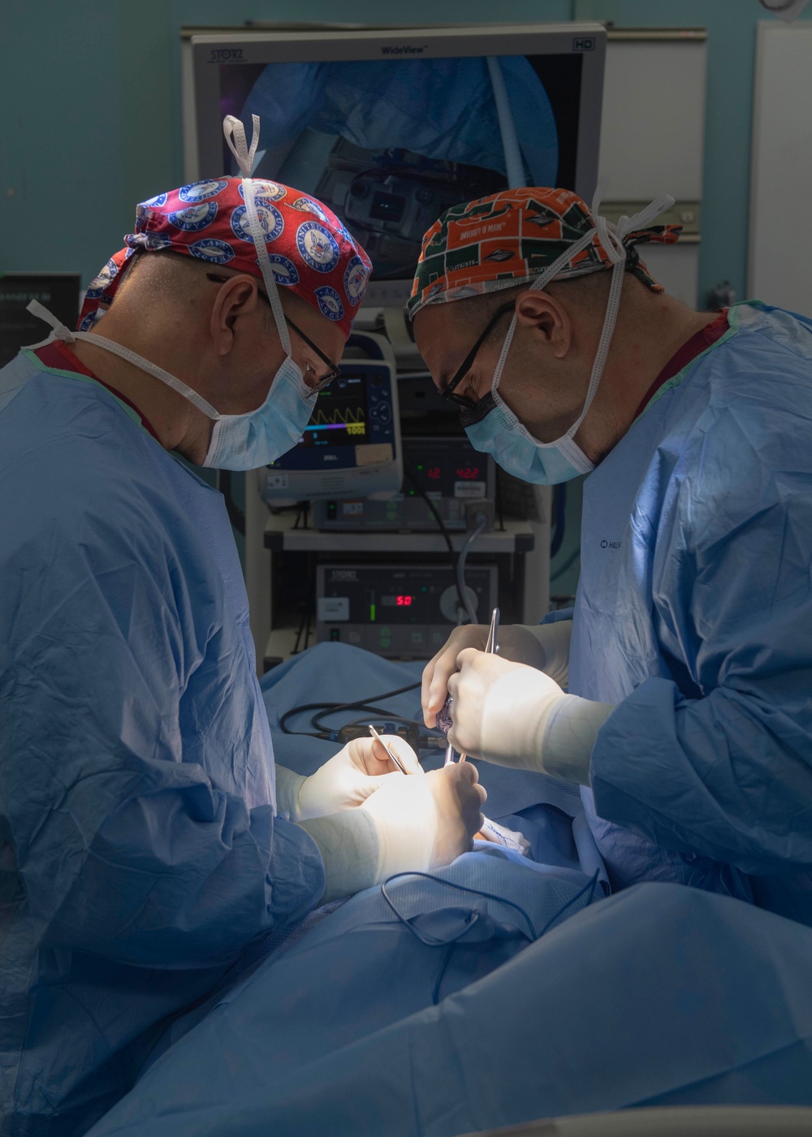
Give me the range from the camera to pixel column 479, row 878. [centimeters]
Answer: 113.9 cm
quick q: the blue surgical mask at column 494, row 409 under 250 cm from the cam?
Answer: yes
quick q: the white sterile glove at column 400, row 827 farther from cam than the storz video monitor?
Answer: no
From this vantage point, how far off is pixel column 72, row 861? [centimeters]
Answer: 97.0 cm
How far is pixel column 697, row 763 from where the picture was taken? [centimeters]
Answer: 102.2 cm
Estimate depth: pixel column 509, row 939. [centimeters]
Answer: 108.3 cm
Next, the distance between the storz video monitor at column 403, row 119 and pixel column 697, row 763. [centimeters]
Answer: 116.5 cm
